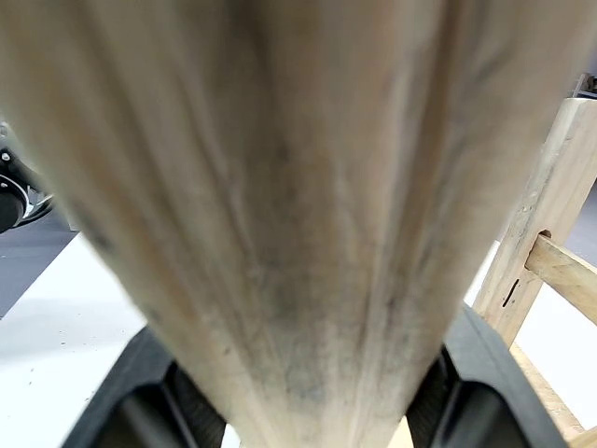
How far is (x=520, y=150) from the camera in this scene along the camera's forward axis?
0.055 m

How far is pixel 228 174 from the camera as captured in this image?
53mm

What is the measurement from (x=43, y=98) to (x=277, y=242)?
0.050 meters

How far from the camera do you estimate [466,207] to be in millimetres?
57

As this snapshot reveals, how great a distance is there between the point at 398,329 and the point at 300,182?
0.044m

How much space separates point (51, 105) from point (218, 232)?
3.8 centimetres

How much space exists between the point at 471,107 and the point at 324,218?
34 millimetres

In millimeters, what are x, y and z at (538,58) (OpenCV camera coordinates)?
(54, -43, 66)

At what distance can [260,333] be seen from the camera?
0.067 m

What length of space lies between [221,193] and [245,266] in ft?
0.053

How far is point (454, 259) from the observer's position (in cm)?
6.3

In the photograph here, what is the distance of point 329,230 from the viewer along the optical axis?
0.185 ft

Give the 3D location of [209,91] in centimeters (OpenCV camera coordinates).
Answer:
(-1.8, -2.6, 5.0)

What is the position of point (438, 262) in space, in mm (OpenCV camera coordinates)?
(28, 5, 62)

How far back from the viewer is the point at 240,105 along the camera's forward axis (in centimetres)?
5.1

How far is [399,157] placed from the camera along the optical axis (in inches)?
2.10

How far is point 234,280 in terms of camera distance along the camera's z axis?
0.060m

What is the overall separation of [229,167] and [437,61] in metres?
0.043
